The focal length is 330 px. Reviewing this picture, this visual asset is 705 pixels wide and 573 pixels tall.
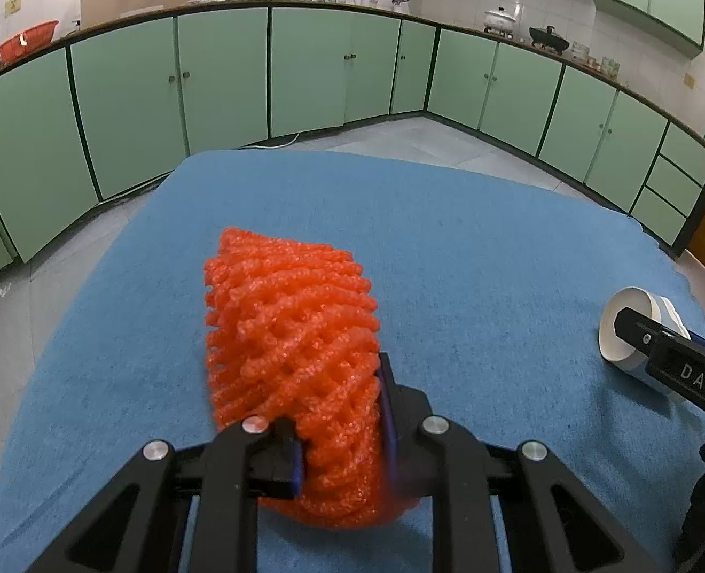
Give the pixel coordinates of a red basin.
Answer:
(26,38)

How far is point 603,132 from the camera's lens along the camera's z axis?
4.527ft

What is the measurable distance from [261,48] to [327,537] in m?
1.622

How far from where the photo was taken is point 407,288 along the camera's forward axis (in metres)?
0.199

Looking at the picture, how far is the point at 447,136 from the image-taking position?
199.4 cm

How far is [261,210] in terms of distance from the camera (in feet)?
0.806

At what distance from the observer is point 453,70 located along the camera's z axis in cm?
190.5

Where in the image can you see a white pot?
[501, 18]

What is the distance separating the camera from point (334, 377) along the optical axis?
90mm

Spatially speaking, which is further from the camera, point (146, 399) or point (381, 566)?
point (146, 399)

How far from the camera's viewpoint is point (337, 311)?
0.100 metres

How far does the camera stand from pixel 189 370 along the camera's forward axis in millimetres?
146

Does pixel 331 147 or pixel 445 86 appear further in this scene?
pixel 445 86

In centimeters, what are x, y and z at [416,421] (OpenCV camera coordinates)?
(1.8, 3.7, 8.5)

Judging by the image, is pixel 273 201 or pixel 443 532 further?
pixel 273 201

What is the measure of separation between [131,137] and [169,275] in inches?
49.88

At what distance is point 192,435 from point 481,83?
243.6cm

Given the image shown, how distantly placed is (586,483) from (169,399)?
211 mm

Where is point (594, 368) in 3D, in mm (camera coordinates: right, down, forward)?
(152, 52, 160)
